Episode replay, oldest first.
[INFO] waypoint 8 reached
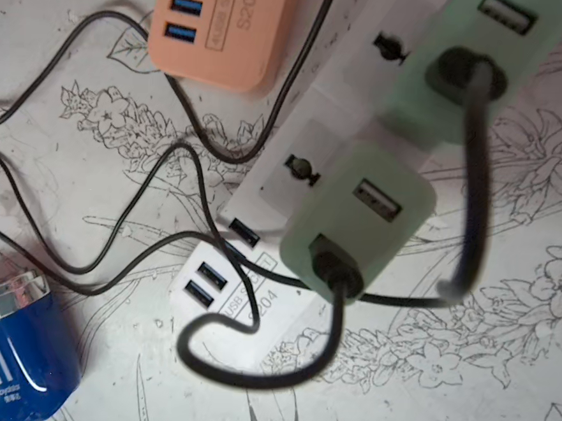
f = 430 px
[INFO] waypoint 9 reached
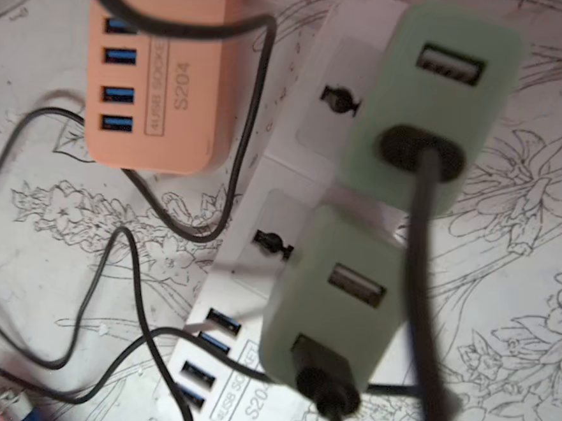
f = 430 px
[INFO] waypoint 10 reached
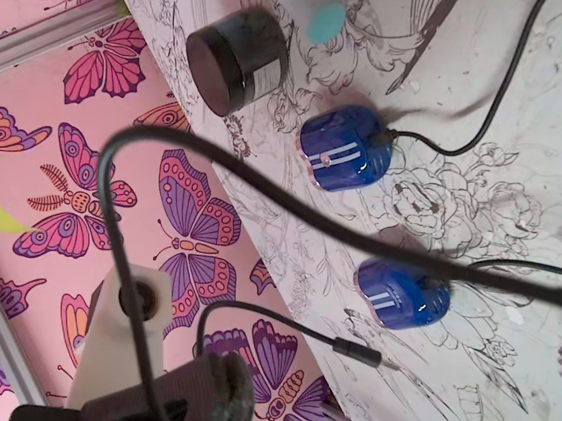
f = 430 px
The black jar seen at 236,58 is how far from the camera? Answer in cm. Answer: The image puts the black jar seen at 236,58 at a depth of 33.5 centimetres.
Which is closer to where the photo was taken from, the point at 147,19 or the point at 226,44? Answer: Depth-wise, of the point at 147,19 and the point at 226,44, the nearer is the point at 226,44.
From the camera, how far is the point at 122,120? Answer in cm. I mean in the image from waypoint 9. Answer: Seen from the camera, the point at 122,120 lies at a depth of 14.9 centimetres.
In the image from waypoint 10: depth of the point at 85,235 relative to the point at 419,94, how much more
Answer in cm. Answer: From the viewpoint, the point at 85,235 is farther than the point at 419,94 by approximately 38.8 centimetres.
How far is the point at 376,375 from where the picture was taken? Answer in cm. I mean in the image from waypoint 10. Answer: The point at 376,375 appears at a camera distance of 50.9 centimetres.
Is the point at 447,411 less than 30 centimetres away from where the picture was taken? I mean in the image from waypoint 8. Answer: Yes
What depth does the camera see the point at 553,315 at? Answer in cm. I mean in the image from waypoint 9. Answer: The scene depth at the point at 553,315 is 18.0 centimetres.
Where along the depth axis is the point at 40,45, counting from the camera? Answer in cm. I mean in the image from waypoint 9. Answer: Measured from the camera, the point at 40,45 is 17.5 centimetres away.
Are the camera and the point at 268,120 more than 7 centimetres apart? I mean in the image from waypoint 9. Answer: Yes
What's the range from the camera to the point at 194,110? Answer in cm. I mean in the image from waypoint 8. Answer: The camera's distance to the point at 194,110 comes out to 19.7 centimetres.
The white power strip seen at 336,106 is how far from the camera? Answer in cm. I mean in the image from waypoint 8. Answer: The scene depth at the white power strip seen at 336,106 is 16.6 centimetres.
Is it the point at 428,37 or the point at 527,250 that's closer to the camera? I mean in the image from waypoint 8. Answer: For the point at 428,37 versus the point at 527,250, closer to the camera is the point at 428,37.
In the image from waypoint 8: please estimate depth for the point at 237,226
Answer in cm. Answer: Along the camera's viewing axis, the point at 237,226 is 17.2 centimetres out.
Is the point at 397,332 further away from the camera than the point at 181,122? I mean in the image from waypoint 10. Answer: No
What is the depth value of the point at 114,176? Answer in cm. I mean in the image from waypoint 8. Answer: Looking through the camera, the point at 114,176 is about 20.3 centimetres away.
